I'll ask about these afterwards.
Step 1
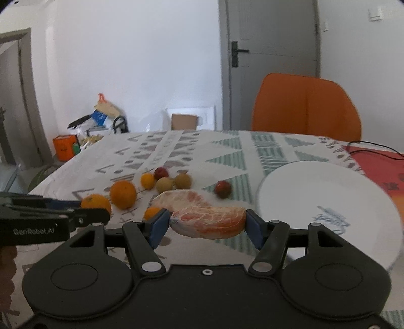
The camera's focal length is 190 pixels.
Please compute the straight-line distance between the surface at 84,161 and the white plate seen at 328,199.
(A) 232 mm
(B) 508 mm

B

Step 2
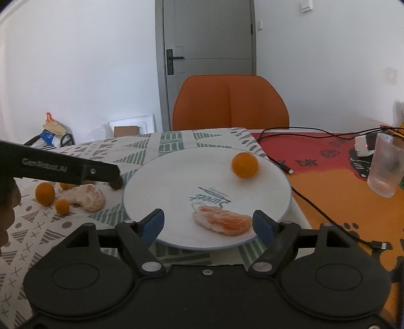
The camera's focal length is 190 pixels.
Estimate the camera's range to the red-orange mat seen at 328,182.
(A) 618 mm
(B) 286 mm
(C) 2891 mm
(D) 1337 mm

B

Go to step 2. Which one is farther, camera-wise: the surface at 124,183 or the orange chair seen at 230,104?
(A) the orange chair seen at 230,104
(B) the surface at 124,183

A

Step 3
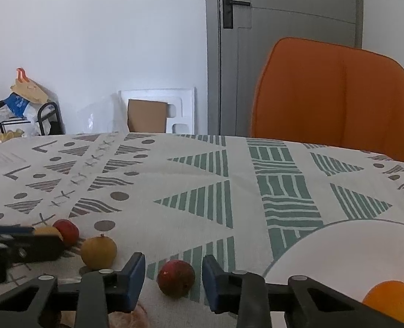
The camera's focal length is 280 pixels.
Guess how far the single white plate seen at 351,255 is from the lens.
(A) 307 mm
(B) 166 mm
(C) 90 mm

B

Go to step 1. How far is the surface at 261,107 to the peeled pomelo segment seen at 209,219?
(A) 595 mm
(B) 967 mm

A

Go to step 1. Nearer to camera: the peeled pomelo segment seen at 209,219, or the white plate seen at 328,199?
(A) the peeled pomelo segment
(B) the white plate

A

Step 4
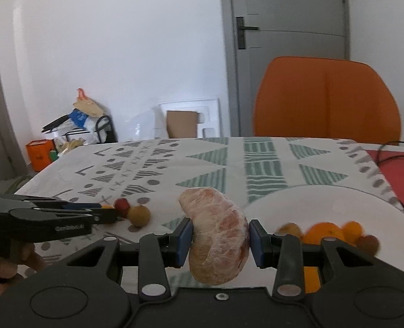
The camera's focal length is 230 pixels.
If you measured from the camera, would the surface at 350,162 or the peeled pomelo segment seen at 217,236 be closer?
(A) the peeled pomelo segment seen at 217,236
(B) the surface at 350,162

A

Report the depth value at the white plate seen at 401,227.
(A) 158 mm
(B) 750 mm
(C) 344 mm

A

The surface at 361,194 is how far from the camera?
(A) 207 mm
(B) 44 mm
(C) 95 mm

A

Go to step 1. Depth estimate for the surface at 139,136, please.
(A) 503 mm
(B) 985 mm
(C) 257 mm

A

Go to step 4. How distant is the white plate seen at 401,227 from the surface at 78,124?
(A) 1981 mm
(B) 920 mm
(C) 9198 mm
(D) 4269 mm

A

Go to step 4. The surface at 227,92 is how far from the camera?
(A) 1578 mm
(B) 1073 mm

A

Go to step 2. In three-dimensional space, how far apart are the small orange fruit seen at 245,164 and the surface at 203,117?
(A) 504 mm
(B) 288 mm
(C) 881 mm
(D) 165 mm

A

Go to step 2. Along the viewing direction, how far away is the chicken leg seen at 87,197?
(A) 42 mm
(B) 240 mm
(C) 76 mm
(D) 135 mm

B

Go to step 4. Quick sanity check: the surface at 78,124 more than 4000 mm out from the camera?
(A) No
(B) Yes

A

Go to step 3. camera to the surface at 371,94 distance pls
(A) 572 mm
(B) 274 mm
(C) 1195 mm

A

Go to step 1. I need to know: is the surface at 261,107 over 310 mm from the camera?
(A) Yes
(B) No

A

